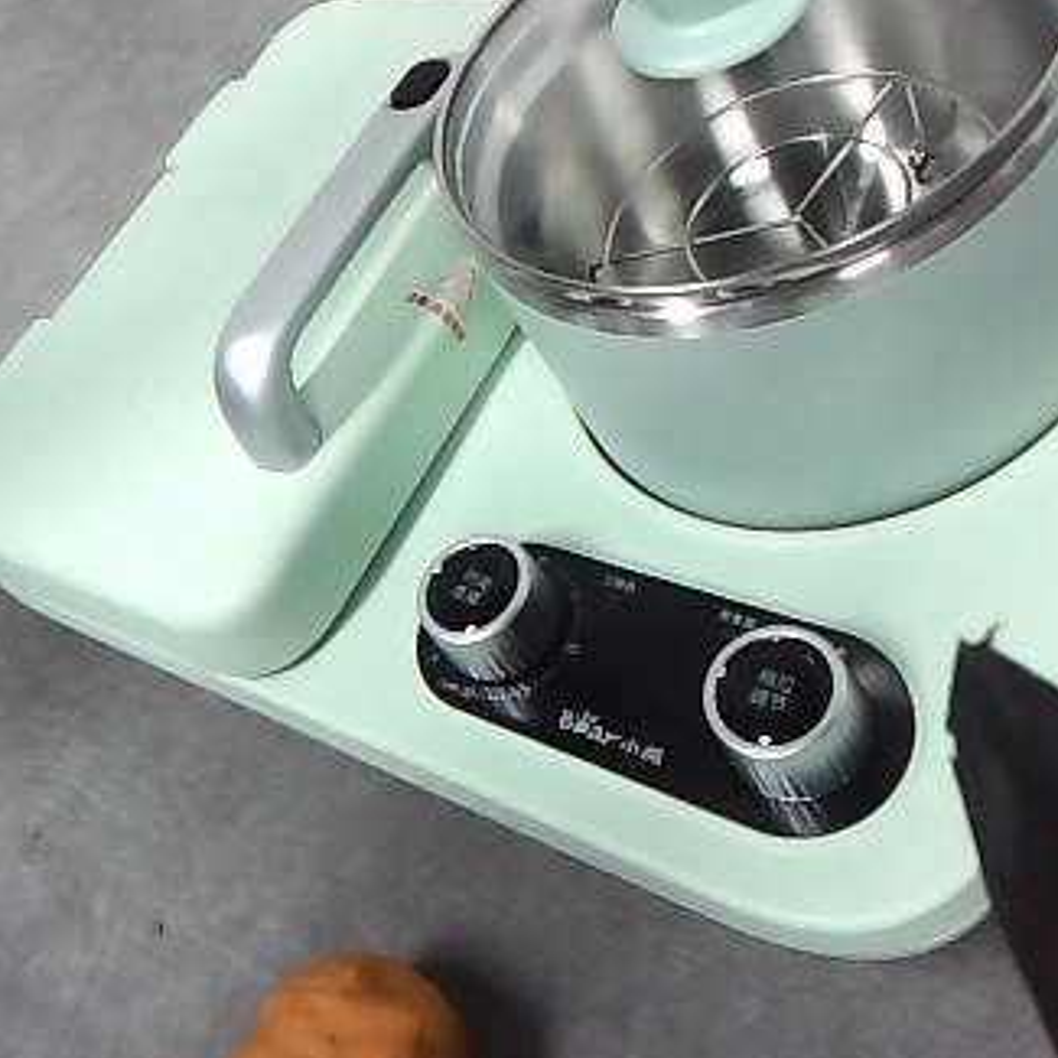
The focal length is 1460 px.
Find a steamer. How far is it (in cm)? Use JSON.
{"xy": [838, 268], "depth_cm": 30.1}
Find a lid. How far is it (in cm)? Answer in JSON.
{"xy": [756, 60], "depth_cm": 35.2}
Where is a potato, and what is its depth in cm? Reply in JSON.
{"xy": [340, 1053], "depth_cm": 34.3}
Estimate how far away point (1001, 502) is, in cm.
34.7
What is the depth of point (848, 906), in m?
0.306
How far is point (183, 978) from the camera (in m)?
0.429
